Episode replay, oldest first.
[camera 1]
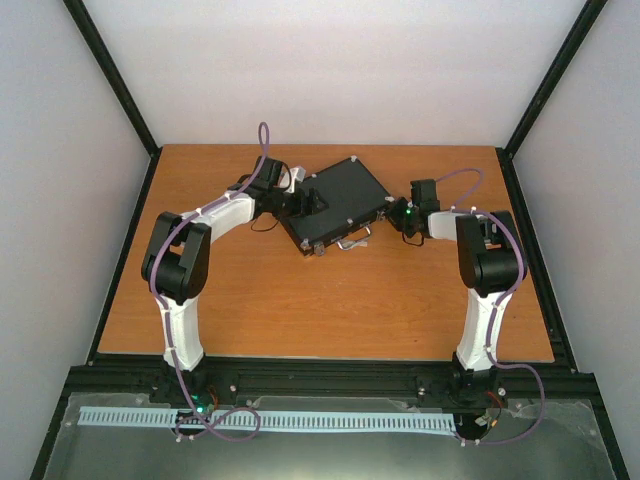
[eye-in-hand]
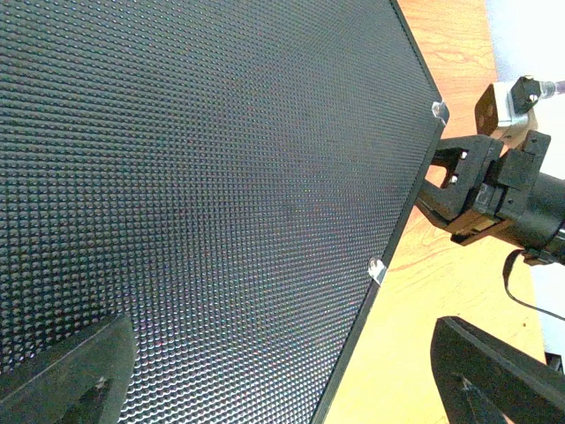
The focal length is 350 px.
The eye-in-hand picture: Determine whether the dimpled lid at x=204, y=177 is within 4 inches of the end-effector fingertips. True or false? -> True
